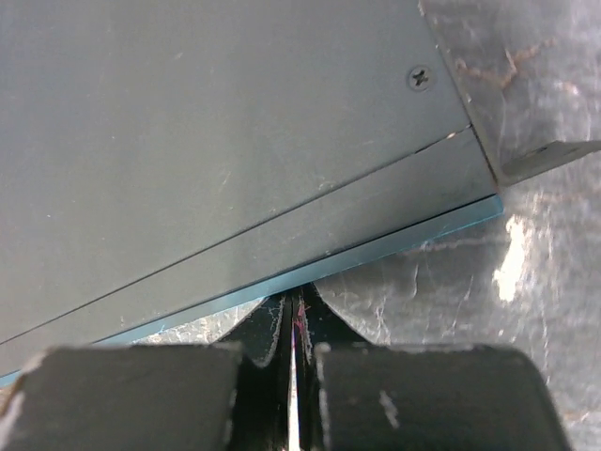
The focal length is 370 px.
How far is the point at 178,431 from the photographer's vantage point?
30 millimetres

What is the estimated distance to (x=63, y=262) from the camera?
17.7 cm

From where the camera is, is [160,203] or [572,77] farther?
[160,203]

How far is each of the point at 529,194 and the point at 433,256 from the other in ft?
0.117

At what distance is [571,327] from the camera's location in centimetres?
11.6

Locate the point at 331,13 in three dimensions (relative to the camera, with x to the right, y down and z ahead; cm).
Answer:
(1.0, -6.7, 11.5)

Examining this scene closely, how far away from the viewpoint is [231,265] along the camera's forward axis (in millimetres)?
136

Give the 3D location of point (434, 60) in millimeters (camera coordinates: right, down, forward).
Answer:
(40, -49, 107)

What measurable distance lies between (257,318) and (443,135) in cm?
7.4

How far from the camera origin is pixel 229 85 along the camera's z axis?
5.25 inches

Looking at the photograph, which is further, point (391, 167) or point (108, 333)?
point (108, 333)

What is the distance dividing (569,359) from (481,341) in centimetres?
2.6

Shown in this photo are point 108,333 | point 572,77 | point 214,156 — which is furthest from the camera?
point 108,333

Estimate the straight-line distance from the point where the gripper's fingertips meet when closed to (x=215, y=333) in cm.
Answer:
5.6

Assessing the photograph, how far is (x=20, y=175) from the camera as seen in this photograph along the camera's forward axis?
0.182m

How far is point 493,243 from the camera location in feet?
0.397

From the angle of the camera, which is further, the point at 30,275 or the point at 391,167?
the point at 30,275

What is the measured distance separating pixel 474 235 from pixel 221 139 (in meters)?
0.096

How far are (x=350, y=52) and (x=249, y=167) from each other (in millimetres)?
51

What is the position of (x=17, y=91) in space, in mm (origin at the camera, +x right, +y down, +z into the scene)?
(-136, -65, 176)

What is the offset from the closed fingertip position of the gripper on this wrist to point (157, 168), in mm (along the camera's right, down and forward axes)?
(-56, -44, 2)

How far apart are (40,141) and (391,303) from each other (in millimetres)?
179

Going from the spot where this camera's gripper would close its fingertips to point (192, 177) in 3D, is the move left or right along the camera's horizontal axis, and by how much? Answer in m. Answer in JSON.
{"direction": "left", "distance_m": 0.040}

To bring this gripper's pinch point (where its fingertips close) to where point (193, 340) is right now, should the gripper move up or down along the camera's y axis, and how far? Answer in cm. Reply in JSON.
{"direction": "down", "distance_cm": 3.6}

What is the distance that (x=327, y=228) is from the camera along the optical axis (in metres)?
0.123

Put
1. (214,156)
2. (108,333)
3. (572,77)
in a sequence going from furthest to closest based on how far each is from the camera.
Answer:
(108,333) > (214,156) > (572,77)

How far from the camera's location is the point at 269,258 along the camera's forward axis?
5.12 inches
